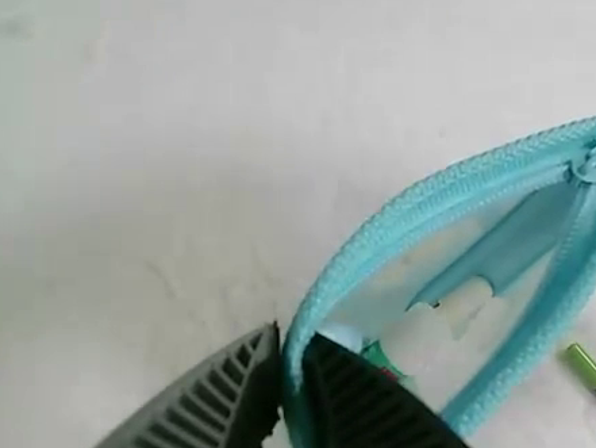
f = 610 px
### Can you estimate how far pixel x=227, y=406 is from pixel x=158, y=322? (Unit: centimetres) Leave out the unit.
23.7

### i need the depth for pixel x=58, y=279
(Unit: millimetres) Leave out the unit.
349

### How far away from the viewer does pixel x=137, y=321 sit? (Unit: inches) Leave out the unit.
13.3

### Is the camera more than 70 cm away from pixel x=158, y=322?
no

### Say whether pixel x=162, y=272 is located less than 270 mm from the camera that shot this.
no

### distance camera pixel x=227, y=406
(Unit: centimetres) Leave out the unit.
11.2

